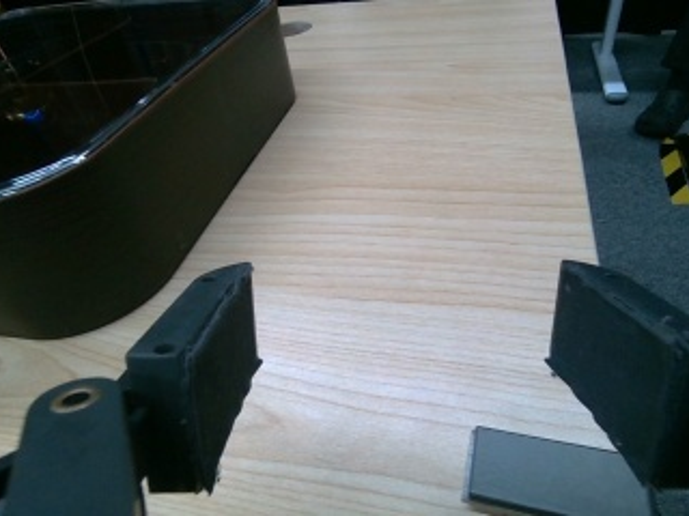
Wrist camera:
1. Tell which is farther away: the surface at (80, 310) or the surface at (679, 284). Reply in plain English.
It's the surface at (679, 284).
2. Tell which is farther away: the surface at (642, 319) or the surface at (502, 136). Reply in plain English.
It's the surface at (502, 136).
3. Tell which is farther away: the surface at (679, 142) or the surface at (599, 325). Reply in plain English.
It's the surface at (679, 142).
